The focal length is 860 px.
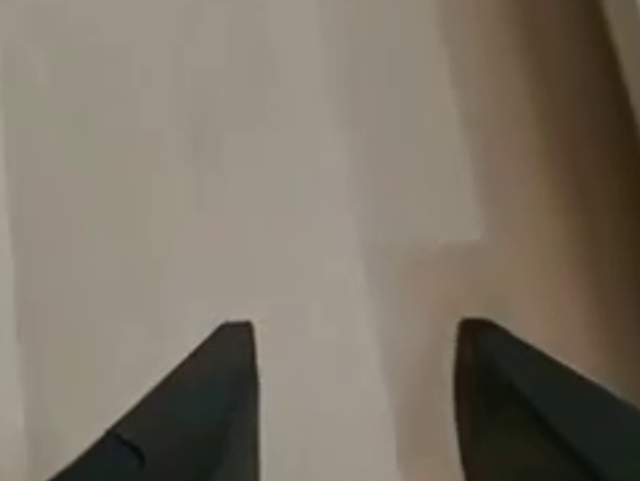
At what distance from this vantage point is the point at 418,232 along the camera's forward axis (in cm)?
24.8

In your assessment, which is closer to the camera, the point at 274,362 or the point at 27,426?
the point at 27,426

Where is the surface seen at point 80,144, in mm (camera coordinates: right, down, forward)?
(-56, -22, 198)

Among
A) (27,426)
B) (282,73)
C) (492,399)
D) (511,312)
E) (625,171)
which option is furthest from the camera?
(625,171)

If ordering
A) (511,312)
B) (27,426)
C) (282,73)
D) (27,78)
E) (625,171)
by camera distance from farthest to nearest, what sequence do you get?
(625,171)
(511,312)
(282,73)
(27,78)
(27,426)

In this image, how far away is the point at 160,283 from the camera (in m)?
0.199

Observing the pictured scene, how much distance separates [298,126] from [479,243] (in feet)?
0.217

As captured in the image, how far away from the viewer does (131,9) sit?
0.216 meters

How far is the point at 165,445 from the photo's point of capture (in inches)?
2.85

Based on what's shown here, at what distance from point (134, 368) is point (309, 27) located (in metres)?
0.113

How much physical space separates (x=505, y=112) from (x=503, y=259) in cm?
5.1

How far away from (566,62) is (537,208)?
6.3 centimetres

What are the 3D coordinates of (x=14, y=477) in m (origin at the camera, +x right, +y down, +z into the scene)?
(-0.061, 0.047, 0.170)

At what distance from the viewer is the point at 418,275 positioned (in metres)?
0.243

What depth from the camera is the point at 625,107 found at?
320mm

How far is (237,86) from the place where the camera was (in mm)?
227

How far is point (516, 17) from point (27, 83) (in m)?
0.176

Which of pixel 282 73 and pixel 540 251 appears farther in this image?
pixel 540 251

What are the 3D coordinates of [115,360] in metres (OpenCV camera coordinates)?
(-0.045, 0.026, 0.188)

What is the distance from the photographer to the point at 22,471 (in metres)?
0.171

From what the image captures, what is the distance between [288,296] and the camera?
0.218 meters

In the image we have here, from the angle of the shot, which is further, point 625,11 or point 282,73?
point 625,11

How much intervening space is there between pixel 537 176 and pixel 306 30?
3.57 inches
